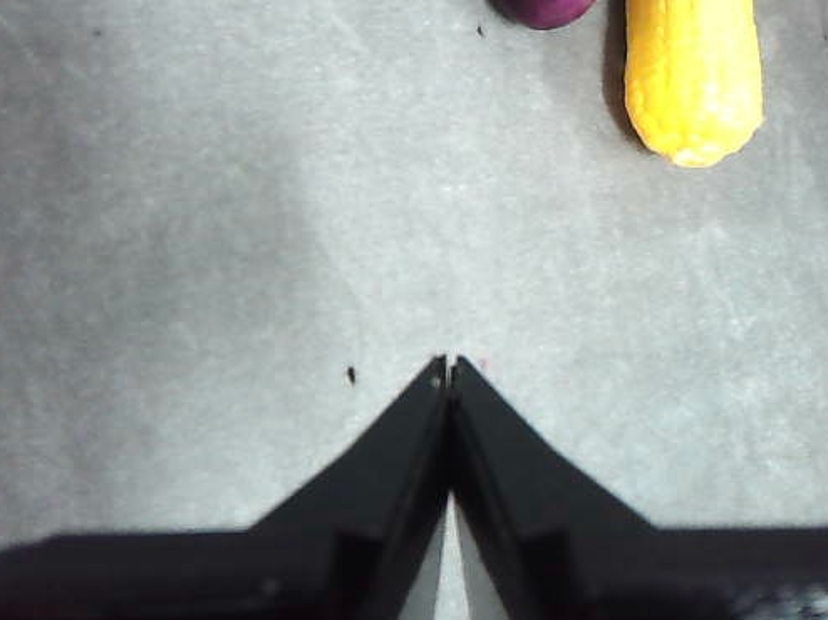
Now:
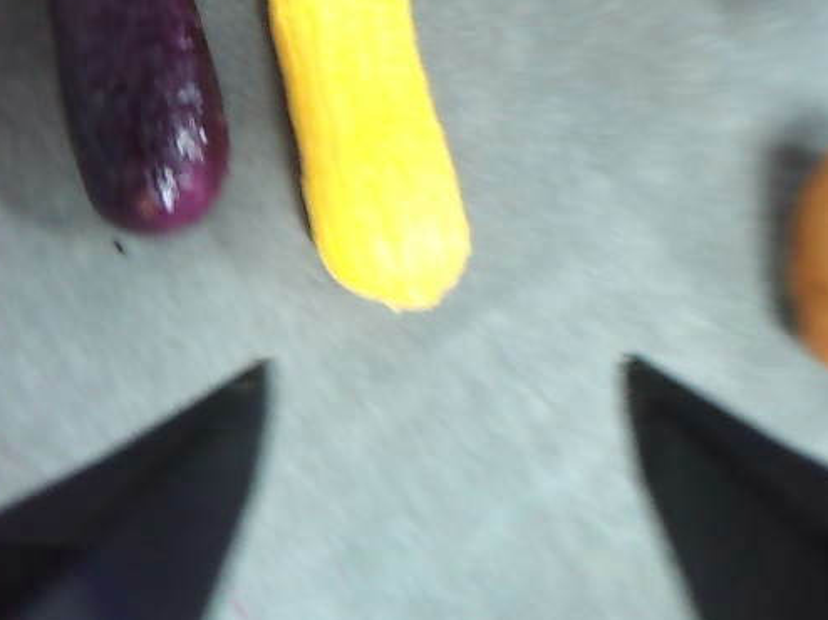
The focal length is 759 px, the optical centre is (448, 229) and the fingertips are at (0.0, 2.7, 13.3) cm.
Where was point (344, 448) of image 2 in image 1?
[592, 276]
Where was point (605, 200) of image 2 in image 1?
[809, 188]
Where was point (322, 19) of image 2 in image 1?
out of view
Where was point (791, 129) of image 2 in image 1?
out of view
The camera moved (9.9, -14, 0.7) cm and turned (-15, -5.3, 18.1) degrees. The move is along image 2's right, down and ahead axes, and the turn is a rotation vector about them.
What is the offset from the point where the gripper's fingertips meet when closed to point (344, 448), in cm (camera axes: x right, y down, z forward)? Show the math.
Same point in image 1: (592, 276)
Lens distortion: small
Corrected for the turn = (592, 276) rotated by (15, 5.3, -18.1) degrees = (646, 16)
Disparity in y = 16 - 448 = -432 px
Pixels from centre = 16 - 229 = -213 px
Depth = (focal length × move down - pixels from centre × move ahead) / disparity = (759 × (-14) - (-213) × 0.7) / (-432) = (-10626 - (-149.1)) / (-432) = -10476.9 / (-432) = 24.3 cm
Right of the camera = (x - centre x) × depth / focal length = (344 - 448) × 24.3 / 759 = -3.3 cm
Down from the camera = (y - centre y) × depth / focal length = (448 - 229) × 24.3 / 759 = 7.0 cm
Offset = (right, down, depth) - fingertips = (-3.3, 7.0, 24.3) - (0.0, 2.7, 13.3) = (-3.3, 4.3, 11.0) cm
Would closing now pinch that exact spot? no
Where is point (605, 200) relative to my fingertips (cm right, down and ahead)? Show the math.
Same point in image 1: (809, 188)
Lens distortion: small
Corrected for the turn = (809, 188) rotated by (15, 5.3, -18.1) degrees = (861, -163)
Disparity in y = -163 - 200 = -363 px
Pixels from centre = -163 - 229 = -392 px
Depth = (focal length × move down - pixels from centre × move ahead) / disparity = (759 × (-14) - (-392) × 0.7) / (-363) = (-10626 - (-274.4)) / (-363) = -10351.6 / (-363) = 28.5 cm
Right of the camera = (x - centre x) × depth / focal length = (605 - 448) × 28.5 / 759 = 5.9 cm
Down from the camera = (y - centre y) × depth / focal length = (200 - 229) × 28.5 / 759 = -1.1 cm
Offset = (right, down, depth) - fingertips = (5.9, -1.1, 28.5) - (0.0, 2.7, 13.3) = (5.9, -3.8, 15.2) cm
Would closing now pinch that exact spot? no
